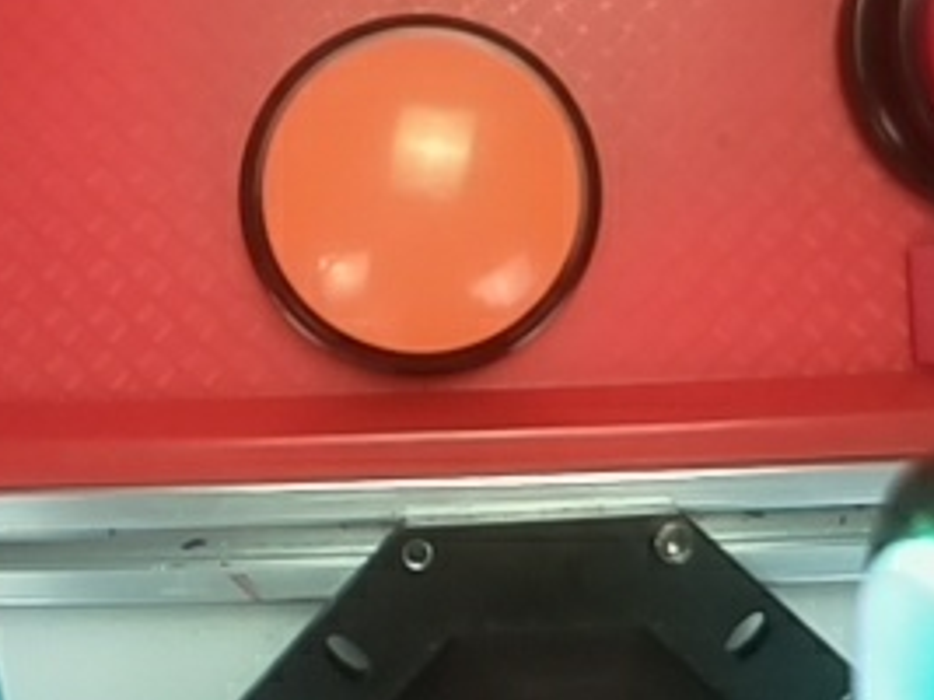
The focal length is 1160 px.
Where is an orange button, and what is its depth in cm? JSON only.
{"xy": [421, 194], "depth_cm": 25.6}
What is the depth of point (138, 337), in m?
0.287
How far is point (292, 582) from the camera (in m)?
0.283
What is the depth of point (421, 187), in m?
0.256
